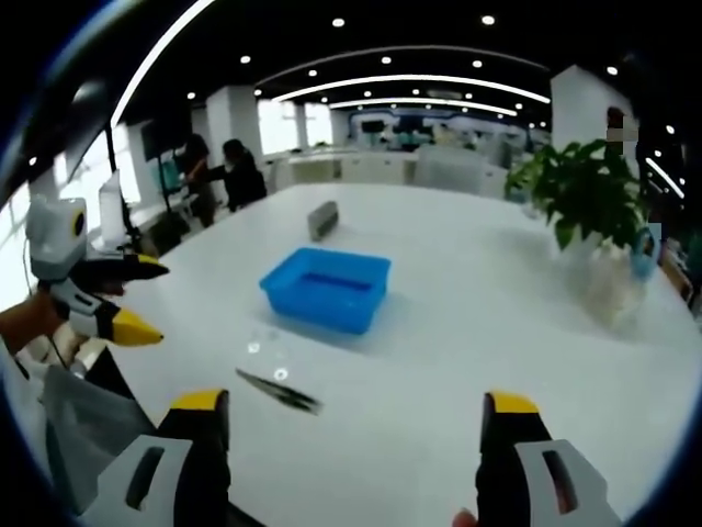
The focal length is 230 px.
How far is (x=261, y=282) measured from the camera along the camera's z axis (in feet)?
1.08

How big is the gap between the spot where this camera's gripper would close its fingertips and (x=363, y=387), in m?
0.13

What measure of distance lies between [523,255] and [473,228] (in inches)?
6.60

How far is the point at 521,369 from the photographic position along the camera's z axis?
0.739 ft

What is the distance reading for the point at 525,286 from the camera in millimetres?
361

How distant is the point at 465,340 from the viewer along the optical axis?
0.28 meters

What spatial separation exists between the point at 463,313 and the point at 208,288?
0.48 meters

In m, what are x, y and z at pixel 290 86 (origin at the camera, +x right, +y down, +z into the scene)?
(-1.280, -3.870, 3.332)

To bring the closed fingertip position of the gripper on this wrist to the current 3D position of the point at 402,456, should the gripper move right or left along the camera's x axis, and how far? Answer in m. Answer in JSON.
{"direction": "right", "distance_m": 0.041}

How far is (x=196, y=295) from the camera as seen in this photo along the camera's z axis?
39.8cm

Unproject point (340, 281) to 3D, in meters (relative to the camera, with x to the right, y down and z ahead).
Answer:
(-0.023, 0.004, 0.402)

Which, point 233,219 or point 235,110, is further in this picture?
point 235,110

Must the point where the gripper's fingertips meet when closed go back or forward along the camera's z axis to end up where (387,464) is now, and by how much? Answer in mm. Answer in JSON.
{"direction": "forward", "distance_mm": 38}

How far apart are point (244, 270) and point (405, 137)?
17.142ft

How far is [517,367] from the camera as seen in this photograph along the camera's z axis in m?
0.23

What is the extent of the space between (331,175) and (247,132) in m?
1.68

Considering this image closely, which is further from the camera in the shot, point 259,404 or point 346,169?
point 346,169

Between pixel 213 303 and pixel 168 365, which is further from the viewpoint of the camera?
pixel 213 303

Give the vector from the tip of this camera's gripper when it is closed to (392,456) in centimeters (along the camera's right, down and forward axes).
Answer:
(3.2, 10.5, 4.6)

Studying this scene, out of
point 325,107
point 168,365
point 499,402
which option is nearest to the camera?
point 499,402

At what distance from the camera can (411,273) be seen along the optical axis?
0.42 metres

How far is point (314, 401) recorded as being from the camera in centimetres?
22.7

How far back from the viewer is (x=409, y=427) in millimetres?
194

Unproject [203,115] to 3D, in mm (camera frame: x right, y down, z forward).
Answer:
(-2856, -3100, 2882)

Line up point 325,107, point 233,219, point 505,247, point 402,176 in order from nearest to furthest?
1. point 505,247
2. point 233,219
3. point 402,176
4. point 325,107

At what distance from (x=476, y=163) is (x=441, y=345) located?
4.936 ft

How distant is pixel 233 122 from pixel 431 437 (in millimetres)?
4080
